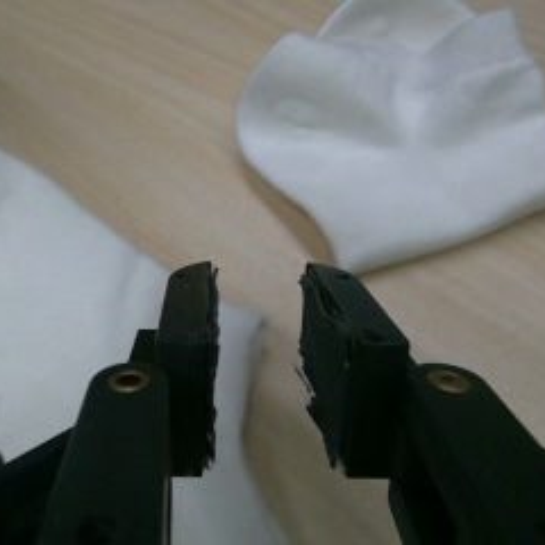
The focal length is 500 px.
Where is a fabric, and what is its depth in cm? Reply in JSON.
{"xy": [400, 130], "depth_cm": 15.4}
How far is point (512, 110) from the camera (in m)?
0.149
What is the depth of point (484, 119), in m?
0.150
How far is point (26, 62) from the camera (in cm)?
20.9
